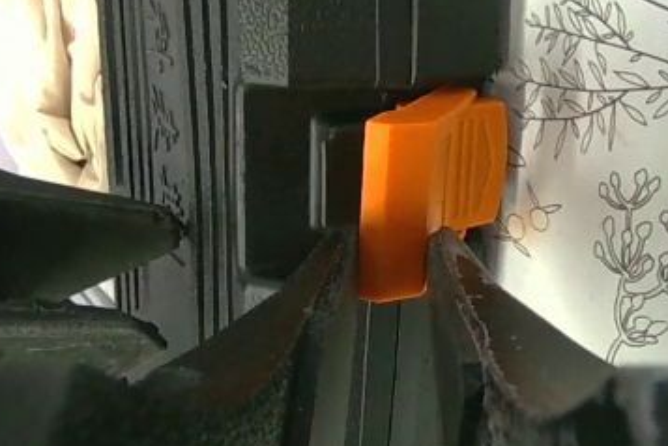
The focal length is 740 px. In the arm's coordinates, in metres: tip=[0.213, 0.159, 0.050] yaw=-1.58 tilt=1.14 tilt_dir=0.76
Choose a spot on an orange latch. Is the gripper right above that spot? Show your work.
Orange latch: pixel (433, 150)
Going straight down, the gripper lands at: (550, 210)
Error right in the image ≈ 0.011 m, ignoring height (the point only appears left of the landing spot because of the viewpoint)
Error up in the image ≈ 0.020 m
Image right, in the arm's axes = (cos(yaw), sin(yaw)) = (cos(-1.58), sin(-1.58)) = (-0.009, -1.000)
Image up, in the arm's axes = (-sin(yaw), cos(yaw)) = (1.000, -0.009)
Move = error right × image right + error up × image up = 0.011 × (-0.009, -1.000) + 0.020 × (1.000, -0.009) = (0.020, -0.011) m
Target = tip + move = (0.213, 0.159) + (0.020, -0.011) = (0.233, 0.148) m
Distance to move = √(0.020² + (-0.011)²) = 0.023 m
Lined up (within 0.02 m)? 0.023 ≥ 0.02, so no
